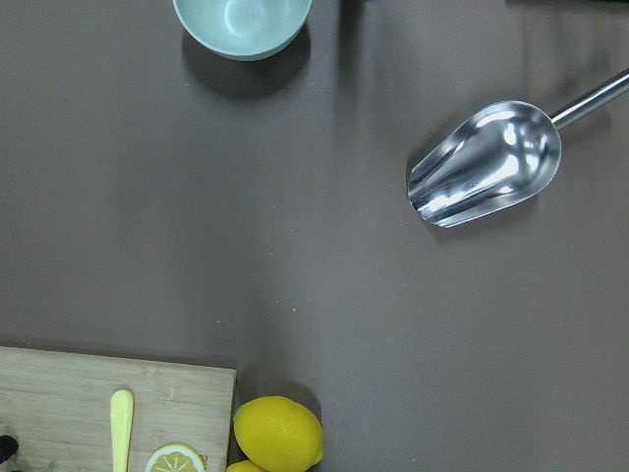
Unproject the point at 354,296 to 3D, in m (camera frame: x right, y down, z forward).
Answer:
(0.040, 0.065, 0.474)

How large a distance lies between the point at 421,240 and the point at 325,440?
0.229 meters

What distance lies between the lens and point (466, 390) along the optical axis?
1.545 ft

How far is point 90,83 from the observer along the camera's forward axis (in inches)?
18.90

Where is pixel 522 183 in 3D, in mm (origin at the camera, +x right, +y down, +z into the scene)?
(204, -50, 449)

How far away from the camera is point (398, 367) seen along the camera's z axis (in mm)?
472

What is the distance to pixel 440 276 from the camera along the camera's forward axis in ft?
1.557

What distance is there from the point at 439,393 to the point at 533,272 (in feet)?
0.522

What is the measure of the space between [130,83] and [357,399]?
0.409m

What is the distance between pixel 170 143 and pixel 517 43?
0.382 meters

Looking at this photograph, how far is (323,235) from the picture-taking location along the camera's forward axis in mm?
476

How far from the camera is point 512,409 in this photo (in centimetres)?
47.0

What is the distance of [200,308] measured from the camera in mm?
474

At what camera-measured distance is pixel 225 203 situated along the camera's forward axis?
477 millimetres

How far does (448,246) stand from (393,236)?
2.30 inches

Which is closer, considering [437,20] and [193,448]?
[193,448]

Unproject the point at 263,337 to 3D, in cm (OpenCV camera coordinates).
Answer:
(-5.4, 10.7, 47.3)

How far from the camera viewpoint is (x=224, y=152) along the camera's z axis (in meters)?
0.478

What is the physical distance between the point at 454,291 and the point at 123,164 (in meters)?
0.372
